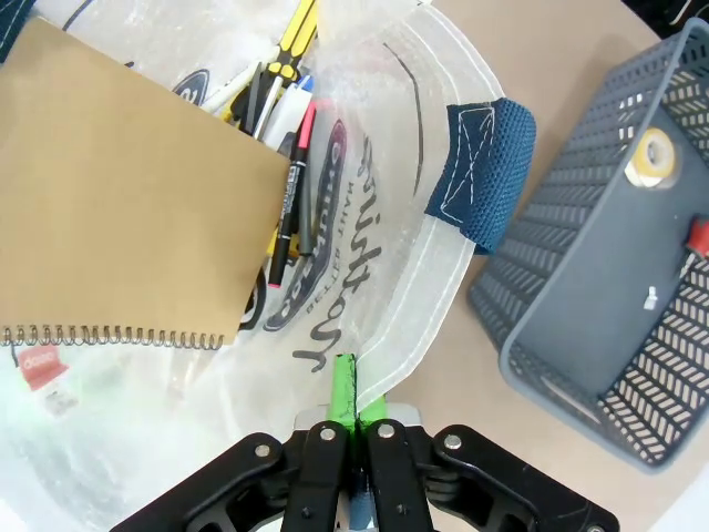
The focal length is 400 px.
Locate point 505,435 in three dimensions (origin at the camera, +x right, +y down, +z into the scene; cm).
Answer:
(16.1, 17.2, 38.3)

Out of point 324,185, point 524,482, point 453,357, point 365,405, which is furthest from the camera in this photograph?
point 453,357

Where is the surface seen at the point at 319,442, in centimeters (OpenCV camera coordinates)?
(-0.9, 4.3, 9.6)

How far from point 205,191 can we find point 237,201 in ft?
0.088

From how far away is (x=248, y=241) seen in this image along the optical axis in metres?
0.274

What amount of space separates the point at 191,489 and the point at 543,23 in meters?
0.392

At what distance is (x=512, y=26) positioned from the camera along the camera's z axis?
0.278m

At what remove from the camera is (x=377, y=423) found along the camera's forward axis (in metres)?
0.103

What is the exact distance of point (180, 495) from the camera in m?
0.076

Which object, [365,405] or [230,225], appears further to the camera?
[230,225]

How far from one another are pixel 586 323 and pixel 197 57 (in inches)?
16.61

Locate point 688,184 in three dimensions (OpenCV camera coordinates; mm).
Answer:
(324, -87, 283)

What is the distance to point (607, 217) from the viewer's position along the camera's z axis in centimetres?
29.9

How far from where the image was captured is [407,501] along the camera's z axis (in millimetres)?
76

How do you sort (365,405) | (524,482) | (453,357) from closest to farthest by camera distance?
1. (524,482)
2. (365,405)
3. (453,357)

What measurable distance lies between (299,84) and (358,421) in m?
0.223

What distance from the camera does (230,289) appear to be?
0.282m

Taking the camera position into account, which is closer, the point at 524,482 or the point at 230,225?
the point at 524,482

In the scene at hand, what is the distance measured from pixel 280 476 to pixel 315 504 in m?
0.017

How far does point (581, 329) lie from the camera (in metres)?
0.324

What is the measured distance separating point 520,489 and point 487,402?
32.2 centimetres

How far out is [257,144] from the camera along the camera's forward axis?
243mm

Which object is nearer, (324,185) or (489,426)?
(324,185)
